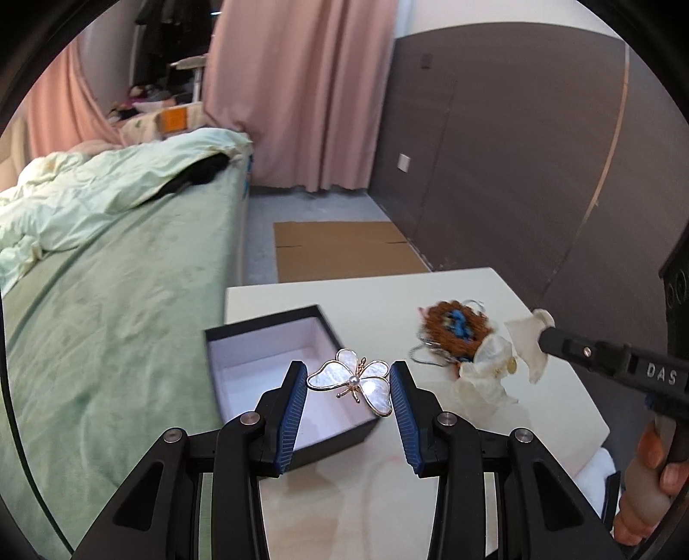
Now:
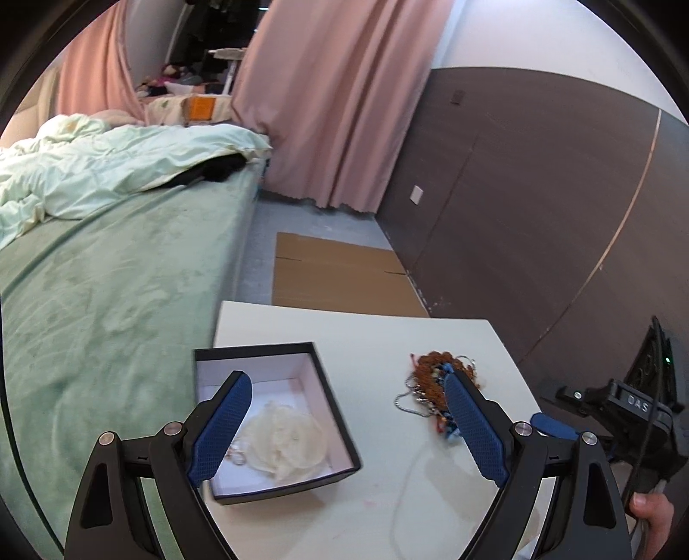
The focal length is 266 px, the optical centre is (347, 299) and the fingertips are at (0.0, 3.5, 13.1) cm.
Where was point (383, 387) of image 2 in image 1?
[395, 342]
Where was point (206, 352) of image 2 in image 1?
[215, 330]
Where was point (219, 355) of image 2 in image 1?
[228, 332]
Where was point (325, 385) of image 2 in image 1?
[338, 346]
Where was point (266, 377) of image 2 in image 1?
[279, 349]
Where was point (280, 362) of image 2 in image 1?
[290, 331]
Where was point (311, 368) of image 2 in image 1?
[321, 332]
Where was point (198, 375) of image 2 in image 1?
[212, 358]
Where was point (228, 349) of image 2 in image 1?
[235, 325]
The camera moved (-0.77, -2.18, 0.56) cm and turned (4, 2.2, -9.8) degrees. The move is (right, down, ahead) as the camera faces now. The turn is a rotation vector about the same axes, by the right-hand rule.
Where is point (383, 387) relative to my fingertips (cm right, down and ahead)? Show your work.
In image 1: (395, 342)
Lens distortion: too large to triangulate
Depth ≈ 28.4 cm
Right of the camera ≈ 4.0 cm
Down from the camera ≈ 9.7 cm
Offset = (right, down, depth) − fingertips = (4.0, 9.7, 28.4) − (0.0, 3.5, 13.1) = (4.0, 6.2, 15.3) cm
Would the fingertips close on that exact spot? no
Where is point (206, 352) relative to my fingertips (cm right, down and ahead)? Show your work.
In image 1: (215, 330)
Lens distortion: too large to triangulate
Depth ≈ 18.5 cm
Right of the camera ≈ -11.0 cm
Down from the camera ≈ 4.1 cm
Offset = (right, down, depth) − fingertips = (-11.0, 4.1, 18.5) − (0.0, 3.5, 13.1) = (-11.0, 0.6, 5.4) cm
Would the fingertips close on that exact spot? no
